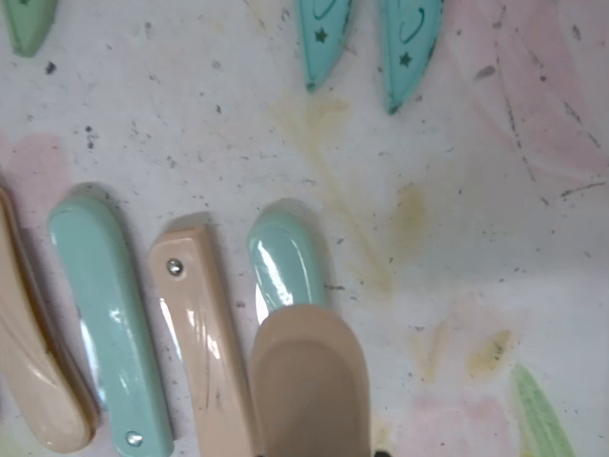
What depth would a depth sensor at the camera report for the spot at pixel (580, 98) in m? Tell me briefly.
That's 0.134 m.
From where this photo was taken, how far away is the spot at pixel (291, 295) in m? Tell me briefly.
0.145 m or so.
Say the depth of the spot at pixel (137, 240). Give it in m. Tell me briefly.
About 0.154 m.
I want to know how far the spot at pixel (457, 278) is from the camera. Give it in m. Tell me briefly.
0.150 m.
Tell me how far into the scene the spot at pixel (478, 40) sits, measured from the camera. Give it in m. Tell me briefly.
That's 0.132 m.
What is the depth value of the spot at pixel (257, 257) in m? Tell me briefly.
I'd say 0.143 m.
